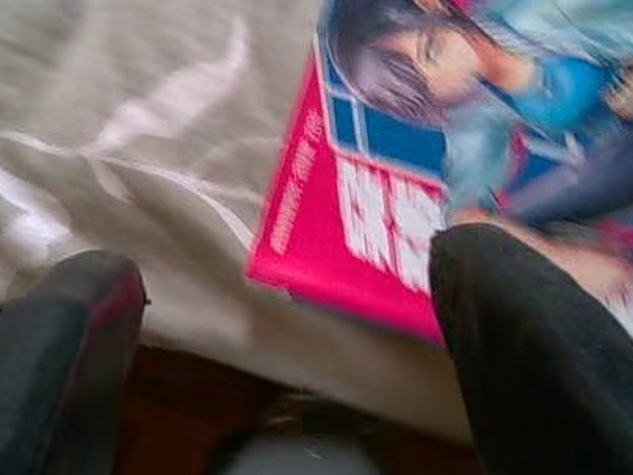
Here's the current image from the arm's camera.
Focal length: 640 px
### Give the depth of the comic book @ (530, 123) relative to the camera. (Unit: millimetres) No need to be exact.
216 millimeters

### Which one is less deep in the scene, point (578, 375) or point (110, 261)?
point (578, 375)

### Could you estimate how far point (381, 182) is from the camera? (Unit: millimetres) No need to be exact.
209 millimeters

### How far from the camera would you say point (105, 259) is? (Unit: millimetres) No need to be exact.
92 millimeters

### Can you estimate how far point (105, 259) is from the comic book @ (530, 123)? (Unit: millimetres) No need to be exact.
167 millimeters

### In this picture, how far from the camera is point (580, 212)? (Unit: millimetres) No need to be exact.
211 millimeters

